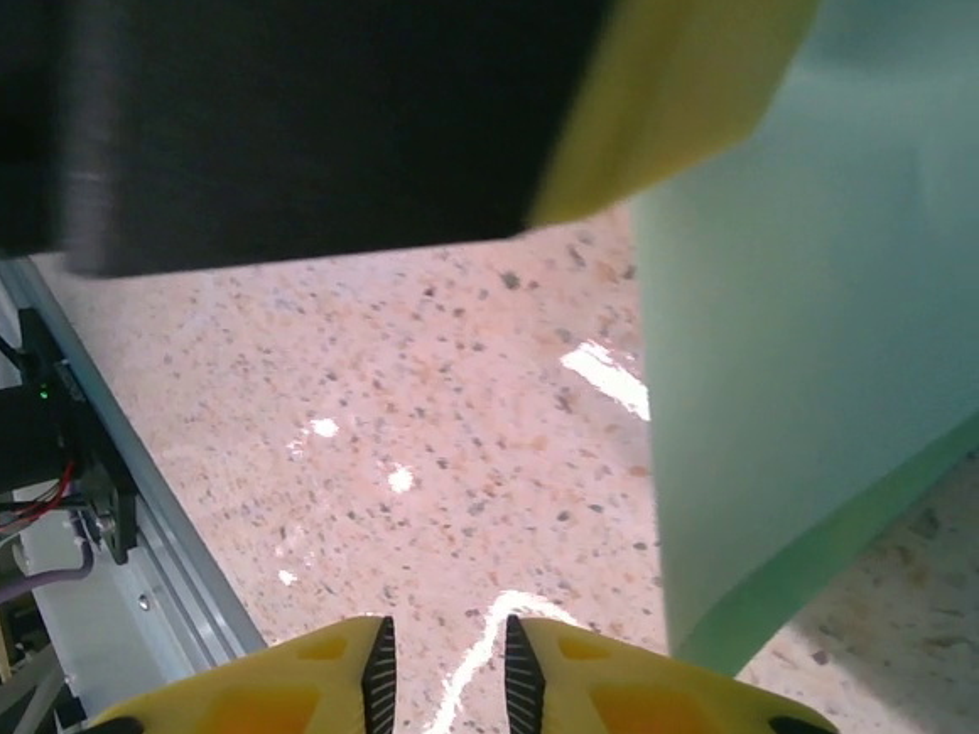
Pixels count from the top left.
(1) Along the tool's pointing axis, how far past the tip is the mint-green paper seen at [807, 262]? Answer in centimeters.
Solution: 1.5 cm
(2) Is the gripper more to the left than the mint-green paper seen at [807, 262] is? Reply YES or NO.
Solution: YES
